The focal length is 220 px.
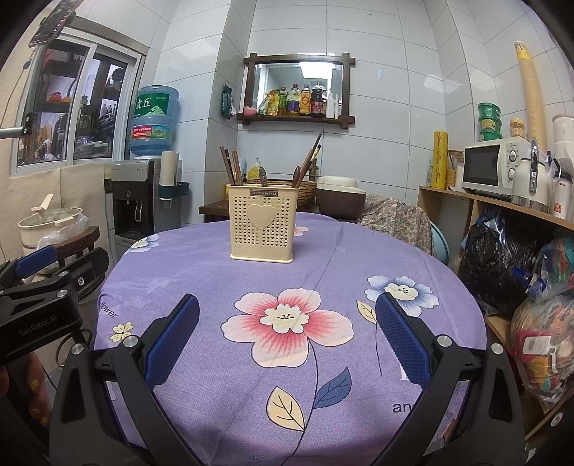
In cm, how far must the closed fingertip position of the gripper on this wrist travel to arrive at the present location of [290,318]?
16.8

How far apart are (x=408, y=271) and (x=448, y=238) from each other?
103.3cm

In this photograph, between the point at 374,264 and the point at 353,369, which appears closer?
the point at 353,369

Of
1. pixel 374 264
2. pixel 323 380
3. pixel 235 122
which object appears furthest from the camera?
pixel 235 122

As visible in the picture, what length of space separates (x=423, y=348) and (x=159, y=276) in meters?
0.402

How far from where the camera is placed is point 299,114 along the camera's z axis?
124.1 centimetres

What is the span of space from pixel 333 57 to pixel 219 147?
3.228 ft

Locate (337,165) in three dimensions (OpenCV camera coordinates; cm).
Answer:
(32.6, -42.5, 136.0)

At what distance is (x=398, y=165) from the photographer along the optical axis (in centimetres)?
128.2

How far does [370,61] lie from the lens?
1.119 metres

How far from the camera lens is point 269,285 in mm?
363

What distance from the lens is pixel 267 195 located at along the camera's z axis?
1.370ft

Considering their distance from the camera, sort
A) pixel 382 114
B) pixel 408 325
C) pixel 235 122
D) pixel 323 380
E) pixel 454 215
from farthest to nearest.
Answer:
pixel 235 122 > pixel 382 114 > pixel 454 215 > pixel 323 380 > pixel 408 325

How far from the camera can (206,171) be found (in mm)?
1113

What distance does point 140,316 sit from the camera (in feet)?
0.766

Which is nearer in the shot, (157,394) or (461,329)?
(157,394)

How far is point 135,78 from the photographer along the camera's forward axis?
33.59 inches

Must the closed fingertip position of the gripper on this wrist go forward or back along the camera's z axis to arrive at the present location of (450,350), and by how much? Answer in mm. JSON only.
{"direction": "back", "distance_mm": 75}

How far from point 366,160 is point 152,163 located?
1242 millimetres

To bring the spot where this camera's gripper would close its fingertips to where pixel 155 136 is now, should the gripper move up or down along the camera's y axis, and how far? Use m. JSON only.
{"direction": "up", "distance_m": 0.517}

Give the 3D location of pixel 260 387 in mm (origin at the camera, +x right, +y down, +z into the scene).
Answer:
(-24, 145, 168)

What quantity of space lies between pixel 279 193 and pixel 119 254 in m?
1.126

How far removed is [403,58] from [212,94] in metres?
1.345

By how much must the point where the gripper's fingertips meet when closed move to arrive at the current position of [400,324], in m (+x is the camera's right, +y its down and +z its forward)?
(0.048, 0.004, -0.048)

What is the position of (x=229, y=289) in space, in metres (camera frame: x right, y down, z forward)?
(-0.093, 0.093, 0.339)

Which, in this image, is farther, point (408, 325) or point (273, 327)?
point (273, 327)

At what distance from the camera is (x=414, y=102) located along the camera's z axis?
114.0 cm
